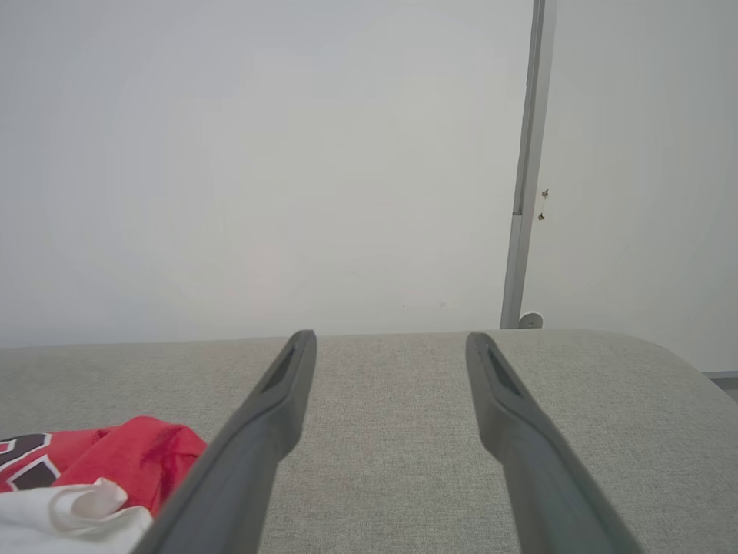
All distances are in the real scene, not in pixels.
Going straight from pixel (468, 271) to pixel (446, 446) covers 14 in.
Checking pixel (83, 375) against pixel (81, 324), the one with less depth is pixel (83, 375).
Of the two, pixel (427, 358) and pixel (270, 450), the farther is pixel (427, 358).
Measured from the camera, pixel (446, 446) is 11 in away.
